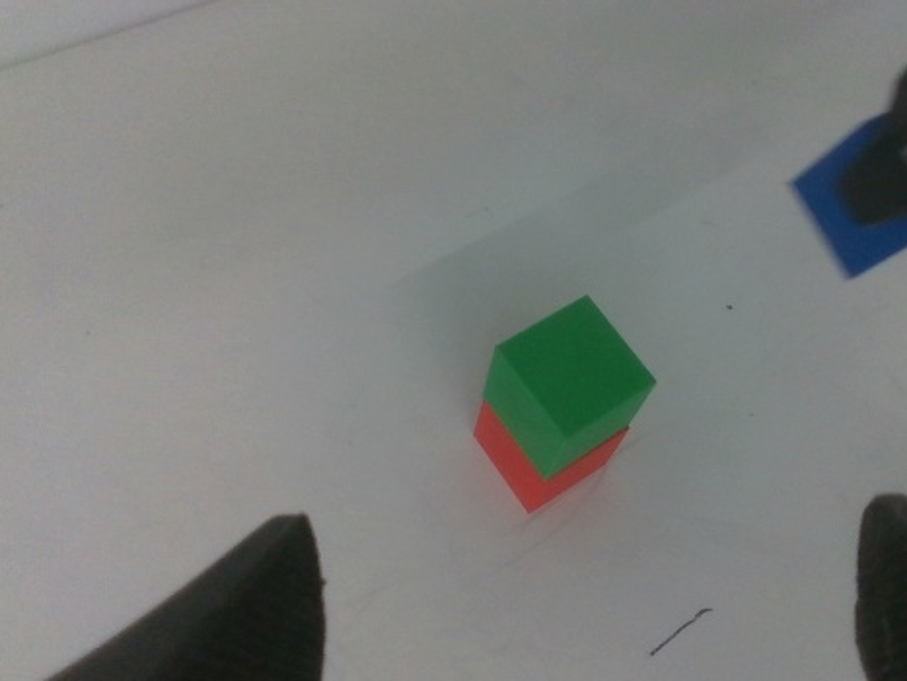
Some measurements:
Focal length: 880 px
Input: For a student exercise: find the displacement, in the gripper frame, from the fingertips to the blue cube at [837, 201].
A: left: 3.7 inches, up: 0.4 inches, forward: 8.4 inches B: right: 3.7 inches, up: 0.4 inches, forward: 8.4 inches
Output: B
